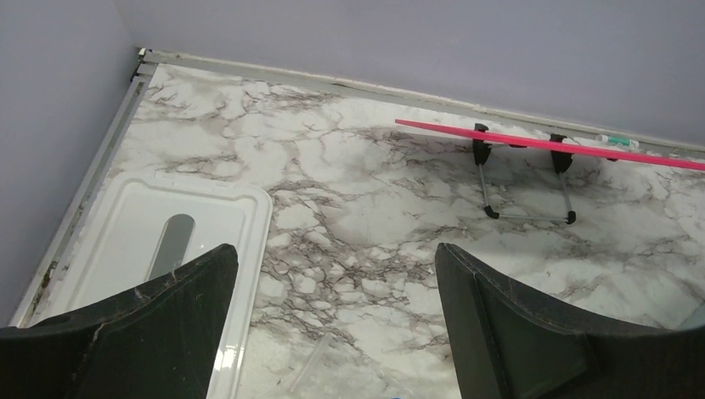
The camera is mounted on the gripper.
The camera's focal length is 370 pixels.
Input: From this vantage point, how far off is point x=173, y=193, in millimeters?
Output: Estimated at 490 millimeters.
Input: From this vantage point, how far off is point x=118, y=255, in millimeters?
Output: Estimated at 437 millimeters.
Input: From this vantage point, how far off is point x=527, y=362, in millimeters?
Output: Estimated at 74 millimeters.
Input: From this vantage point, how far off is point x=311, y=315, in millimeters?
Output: Estimated at 455 millimeters.
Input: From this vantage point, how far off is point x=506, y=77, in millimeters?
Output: Estimated at 636 millimeters.
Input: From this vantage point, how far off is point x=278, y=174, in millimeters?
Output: Estimated at 545 millimeters.
